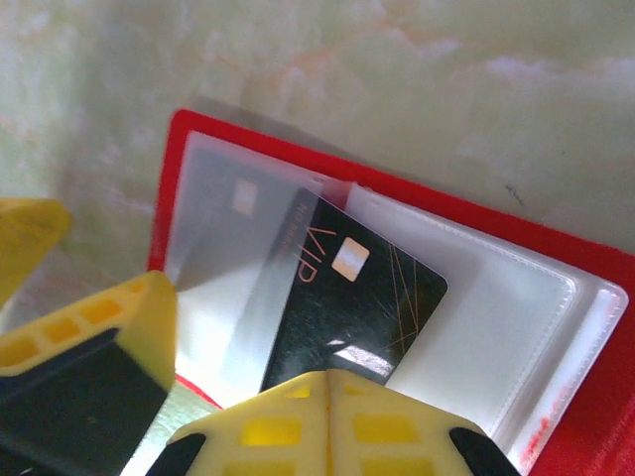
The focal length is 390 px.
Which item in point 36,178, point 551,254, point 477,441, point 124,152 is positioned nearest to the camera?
point 477,441

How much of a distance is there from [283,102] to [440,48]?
0.053 metres

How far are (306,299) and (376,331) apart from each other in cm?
2.5

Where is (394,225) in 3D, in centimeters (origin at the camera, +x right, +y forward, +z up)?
(2.1, 11.0, 0.4)

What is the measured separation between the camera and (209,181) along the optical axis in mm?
143

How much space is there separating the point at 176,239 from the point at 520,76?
130mm

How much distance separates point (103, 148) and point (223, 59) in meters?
0.082

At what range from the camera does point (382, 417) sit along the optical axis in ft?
0.234

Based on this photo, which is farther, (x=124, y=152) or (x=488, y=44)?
(x=124, y=152)

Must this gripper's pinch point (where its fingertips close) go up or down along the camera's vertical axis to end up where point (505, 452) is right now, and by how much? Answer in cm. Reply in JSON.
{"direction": "down", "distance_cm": 2.1}

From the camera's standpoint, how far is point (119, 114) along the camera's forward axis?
175 millimetres

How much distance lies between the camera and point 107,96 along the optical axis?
17.7cm

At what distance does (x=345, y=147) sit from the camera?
0.401 ft

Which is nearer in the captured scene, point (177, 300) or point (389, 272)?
point (389, 272)

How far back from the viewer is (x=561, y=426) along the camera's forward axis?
9.7 centimetres

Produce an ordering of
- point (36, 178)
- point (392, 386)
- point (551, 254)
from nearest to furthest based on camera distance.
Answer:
point (551, 254) < point (392, 386) < point (36, 178)

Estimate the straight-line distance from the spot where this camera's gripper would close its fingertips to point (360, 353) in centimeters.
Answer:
2.6

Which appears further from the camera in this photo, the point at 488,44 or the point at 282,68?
the point at 282,68

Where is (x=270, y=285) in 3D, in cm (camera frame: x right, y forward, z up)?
(-1.7, 13.4, -1.6)

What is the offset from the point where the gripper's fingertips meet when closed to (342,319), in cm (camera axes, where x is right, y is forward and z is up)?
(0.5, 2.5, 1.2)

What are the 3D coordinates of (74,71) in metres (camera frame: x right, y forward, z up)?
(-0.121, 0.188, 0.082)

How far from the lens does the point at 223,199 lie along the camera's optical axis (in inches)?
5.55

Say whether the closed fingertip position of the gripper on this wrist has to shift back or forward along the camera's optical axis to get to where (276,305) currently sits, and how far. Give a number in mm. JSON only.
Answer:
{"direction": "forward", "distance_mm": 40}

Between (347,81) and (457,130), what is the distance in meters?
0.038

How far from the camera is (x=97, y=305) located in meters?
0.122

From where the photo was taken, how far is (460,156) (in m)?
0.106

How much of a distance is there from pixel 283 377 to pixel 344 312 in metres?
0.035
